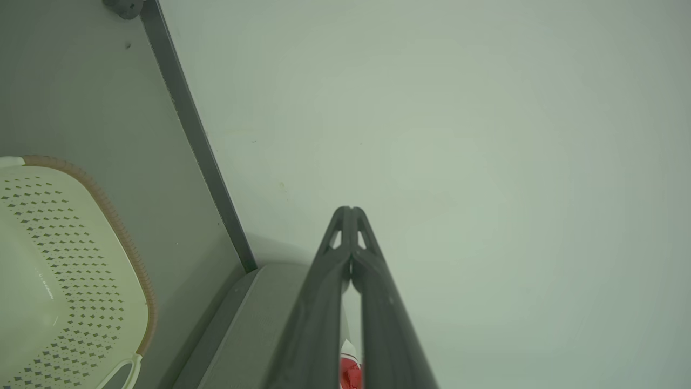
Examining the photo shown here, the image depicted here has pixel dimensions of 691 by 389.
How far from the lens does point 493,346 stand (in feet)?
3.060

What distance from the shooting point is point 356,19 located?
491 mm

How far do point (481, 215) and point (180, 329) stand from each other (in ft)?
2.622

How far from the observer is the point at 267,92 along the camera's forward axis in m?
0.569

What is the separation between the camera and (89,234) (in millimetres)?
322

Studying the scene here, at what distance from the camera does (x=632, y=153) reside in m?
0.544

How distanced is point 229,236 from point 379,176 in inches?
19.13

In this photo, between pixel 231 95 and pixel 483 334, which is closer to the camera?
pixel 231 95

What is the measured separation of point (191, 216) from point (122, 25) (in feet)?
1.414

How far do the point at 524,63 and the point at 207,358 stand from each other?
92.8 cm

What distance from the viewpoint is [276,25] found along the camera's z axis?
50.4cm

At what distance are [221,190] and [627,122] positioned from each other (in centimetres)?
95.6

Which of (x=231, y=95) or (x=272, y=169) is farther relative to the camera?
(x=272, y=169)

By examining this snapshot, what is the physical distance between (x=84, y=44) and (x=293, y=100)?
375mm

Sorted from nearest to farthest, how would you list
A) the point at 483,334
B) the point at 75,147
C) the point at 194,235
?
the point at 75,147 < the point at 194,235 < the point at 483,334

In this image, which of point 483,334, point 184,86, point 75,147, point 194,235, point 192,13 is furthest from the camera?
point 483,334

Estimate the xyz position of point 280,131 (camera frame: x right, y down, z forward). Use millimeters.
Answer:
(-156, -171, 612)

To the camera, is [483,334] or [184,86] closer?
[184,86]

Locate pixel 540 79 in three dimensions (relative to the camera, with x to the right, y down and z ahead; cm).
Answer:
(38.0, -24.8, 50.5)

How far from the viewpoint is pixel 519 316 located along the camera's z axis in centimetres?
84.2

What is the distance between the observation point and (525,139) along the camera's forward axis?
0.566 meters

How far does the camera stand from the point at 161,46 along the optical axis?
0.533 meters

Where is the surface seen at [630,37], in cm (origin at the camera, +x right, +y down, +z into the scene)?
(52.1, -30.9, 44.5)
